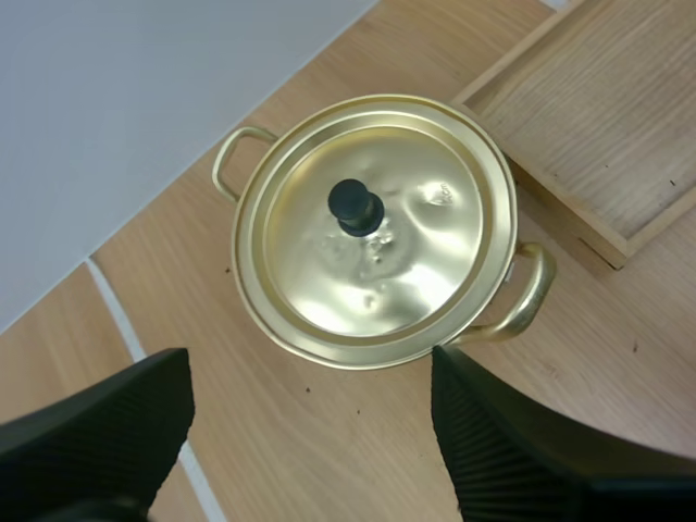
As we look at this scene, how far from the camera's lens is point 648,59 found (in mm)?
290

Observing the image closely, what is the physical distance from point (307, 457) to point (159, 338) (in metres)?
0.161

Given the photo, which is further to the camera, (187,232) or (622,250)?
(187,232)

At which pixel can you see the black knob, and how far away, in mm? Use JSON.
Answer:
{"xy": [356, 206], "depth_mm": 220}

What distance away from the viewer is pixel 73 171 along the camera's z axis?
1.087ft

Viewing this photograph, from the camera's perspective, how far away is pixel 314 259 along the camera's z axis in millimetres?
248

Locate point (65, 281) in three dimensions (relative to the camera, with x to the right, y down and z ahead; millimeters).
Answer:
(-277, 20, 400)

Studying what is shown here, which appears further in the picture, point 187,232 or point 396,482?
point 187,232

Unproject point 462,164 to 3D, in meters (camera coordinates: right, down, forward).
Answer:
(0.061, -0.055, 0.243)

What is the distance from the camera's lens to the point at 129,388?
8.8cm

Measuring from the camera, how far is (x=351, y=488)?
275mm

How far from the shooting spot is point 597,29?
0.307m

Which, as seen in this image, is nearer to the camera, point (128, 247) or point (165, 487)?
point (165, 487)

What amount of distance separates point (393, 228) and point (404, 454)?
147 millimetres

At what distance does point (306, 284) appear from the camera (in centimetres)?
24.7

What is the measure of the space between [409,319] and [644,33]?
269 millimetres

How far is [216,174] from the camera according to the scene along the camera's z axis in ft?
0.888

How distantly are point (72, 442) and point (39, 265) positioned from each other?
38.5 cm
